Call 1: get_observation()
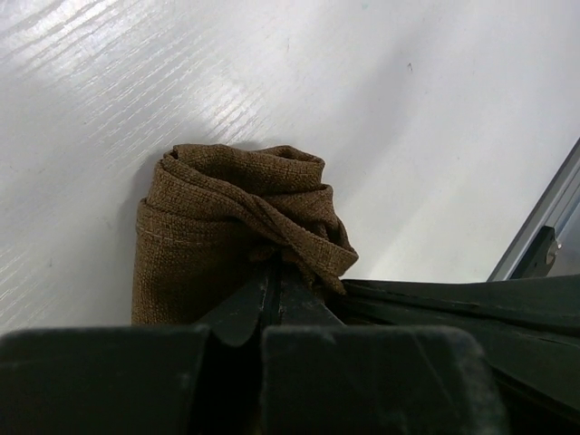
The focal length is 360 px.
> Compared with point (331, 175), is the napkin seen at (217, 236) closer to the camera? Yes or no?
yes
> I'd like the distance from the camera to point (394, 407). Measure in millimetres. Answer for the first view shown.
30
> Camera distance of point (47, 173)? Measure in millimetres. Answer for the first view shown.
104
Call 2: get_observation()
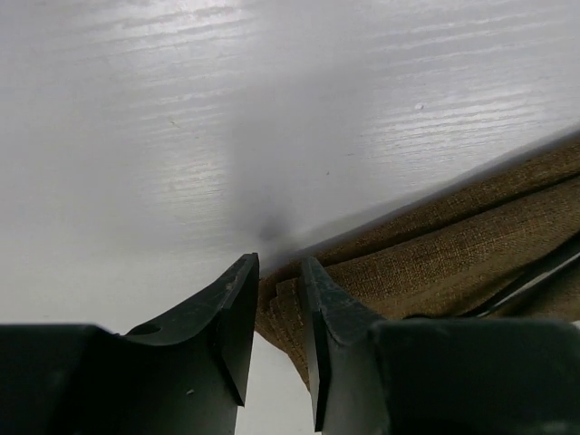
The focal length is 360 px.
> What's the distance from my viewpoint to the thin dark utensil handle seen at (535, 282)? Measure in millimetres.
160
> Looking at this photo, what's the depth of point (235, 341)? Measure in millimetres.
97
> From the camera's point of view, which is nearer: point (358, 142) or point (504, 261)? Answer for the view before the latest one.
point (358, 142)
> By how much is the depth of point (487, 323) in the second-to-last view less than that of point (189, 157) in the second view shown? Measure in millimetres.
47
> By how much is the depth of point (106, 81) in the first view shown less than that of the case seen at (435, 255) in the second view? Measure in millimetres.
44
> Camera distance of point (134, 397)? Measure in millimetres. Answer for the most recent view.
45
